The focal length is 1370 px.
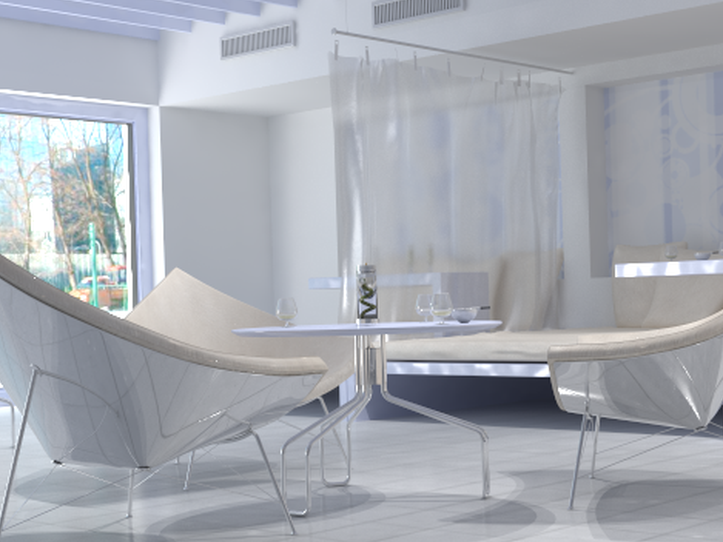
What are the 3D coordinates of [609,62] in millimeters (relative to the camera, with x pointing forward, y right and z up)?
(8184, 1496, 1259)

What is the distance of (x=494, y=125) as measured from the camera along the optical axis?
25.6 feet

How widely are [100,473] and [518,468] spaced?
155cm

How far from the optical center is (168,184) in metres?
9.68

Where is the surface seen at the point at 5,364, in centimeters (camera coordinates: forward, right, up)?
(350, -89, -24)

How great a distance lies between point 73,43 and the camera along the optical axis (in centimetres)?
917

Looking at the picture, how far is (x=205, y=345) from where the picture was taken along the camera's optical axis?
5.19m

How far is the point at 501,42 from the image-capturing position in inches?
295

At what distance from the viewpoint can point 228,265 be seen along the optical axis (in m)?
10.0

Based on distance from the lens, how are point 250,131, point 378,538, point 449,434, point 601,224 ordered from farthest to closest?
point 250,131
point 601,224
point 449,434
point 378,538

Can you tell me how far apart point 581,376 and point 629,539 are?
1.90 feet

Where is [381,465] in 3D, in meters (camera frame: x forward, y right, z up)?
(5.02, 0.08, -0.72)

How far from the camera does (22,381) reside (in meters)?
3.48

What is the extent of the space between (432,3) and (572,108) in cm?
118

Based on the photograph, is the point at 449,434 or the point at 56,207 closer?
the point at 449,434

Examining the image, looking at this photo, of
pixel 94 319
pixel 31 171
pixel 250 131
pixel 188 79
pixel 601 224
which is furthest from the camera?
pixel 31 171

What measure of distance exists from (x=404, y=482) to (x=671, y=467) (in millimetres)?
936

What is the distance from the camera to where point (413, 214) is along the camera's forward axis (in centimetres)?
730

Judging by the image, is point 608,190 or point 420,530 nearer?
point 420,530

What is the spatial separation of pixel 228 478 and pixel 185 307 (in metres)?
0.75

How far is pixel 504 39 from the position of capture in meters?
7.48

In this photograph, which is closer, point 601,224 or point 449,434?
point 449,434

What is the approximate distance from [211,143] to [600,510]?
21.7 ft
